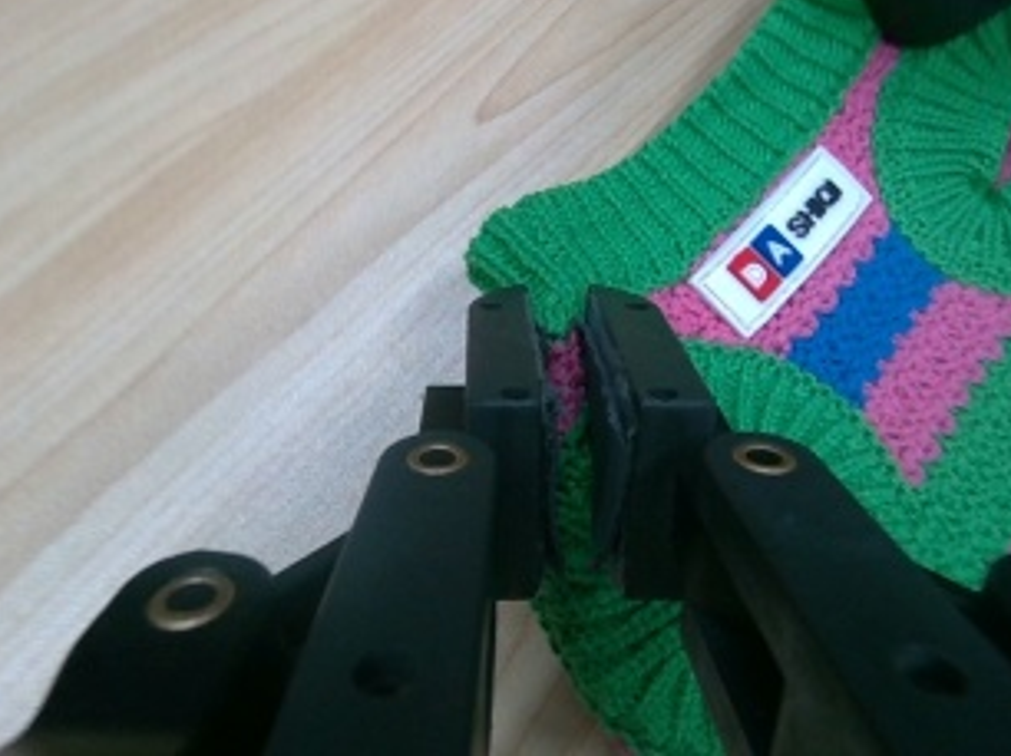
[request] How broad is the white label at column 781, row 242?
[reply] 1.4 cm wide.
[request] Checking: how far is the white label at column 781, row 242 from my camera right now?
[reply] Somewhere near 12.1 cm.
